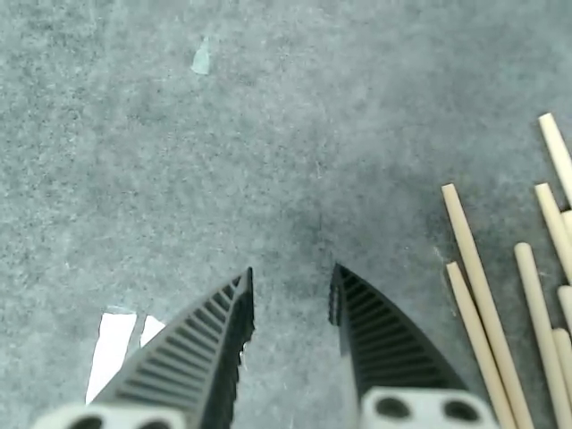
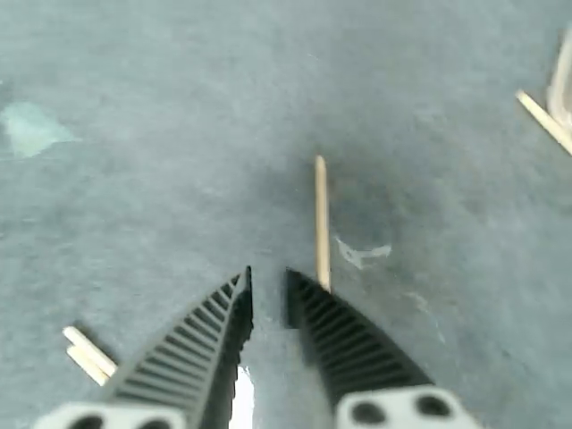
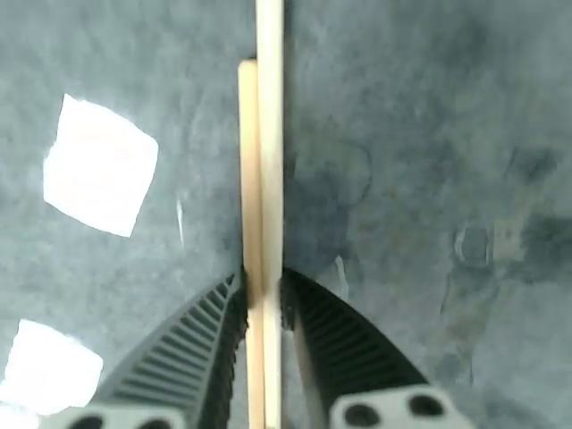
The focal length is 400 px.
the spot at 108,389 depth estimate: 80 mm
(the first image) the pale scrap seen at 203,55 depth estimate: 170 mm
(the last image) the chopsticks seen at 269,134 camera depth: 97 mm
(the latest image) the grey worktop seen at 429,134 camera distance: 102 mm
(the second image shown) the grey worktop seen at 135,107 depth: 217 mm
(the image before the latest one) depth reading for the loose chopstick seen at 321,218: 209 mm
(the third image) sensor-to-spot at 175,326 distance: 97 mm
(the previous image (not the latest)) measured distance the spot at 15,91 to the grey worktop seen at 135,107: 66 mm
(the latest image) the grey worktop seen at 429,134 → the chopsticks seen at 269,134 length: 40 mm
